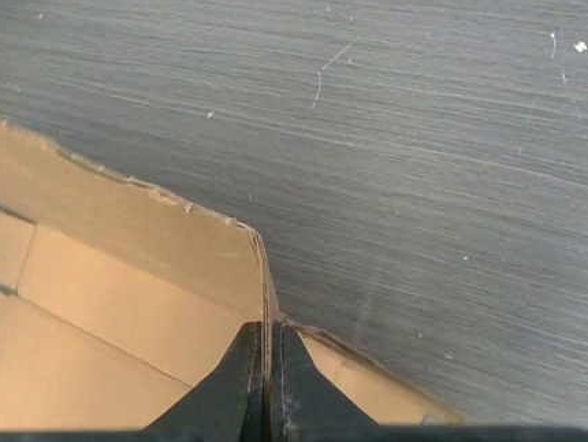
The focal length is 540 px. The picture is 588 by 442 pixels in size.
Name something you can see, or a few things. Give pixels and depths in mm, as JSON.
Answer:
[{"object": "paper box", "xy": [116, 296], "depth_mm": 383}]

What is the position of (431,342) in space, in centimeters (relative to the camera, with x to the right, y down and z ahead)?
(8.7, 7.7, 33.8)

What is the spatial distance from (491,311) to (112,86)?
33.8 centimetres

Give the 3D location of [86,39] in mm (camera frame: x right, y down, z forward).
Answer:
(-178, -155, 466)

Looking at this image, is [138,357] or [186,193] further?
[186,193]

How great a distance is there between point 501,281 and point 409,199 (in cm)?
7.9

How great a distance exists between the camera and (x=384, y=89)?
395 mm

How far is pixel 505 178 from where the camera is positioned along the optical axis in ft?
1.18

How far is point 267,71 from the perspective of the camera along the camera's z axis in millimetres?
419

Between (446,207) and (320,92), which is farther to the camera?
(320,92)

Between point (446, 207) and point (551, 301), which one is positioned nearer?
point (551, 301)

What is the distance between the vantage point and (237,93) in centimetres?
41.9

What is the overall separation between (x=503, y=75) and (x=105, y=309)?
324mm

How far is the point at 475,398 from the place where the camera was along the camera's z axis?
12.70 inches

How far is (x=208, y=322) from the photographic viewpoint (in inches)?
14.37

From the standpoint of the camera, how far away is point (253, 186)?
39.4 cm

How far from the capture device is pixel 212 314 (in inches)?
14.41

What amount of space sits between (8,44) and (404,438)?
54.9 centimetres
